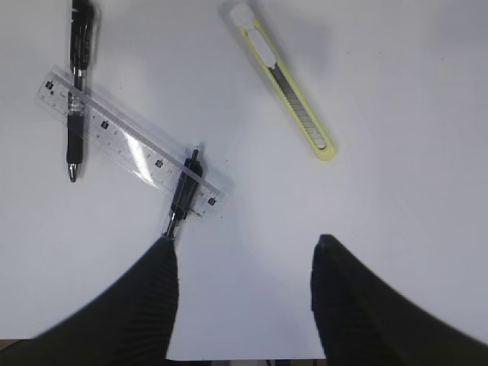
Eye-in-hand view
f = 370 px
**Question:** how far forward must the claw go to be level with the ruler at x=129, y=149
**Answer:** about 17.1 cm

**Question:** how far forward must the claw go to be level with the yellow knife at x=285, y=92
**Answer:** about 17.0 cm

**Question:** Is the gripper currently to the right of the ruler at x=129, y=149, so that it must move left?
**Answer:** yes

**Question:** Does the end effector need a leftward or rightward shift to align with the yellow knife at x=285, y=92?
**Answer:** right

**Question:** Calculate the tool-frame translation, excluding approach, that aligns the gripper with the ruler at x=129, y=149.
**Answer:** 8.3 cm left, 3.3 cm down

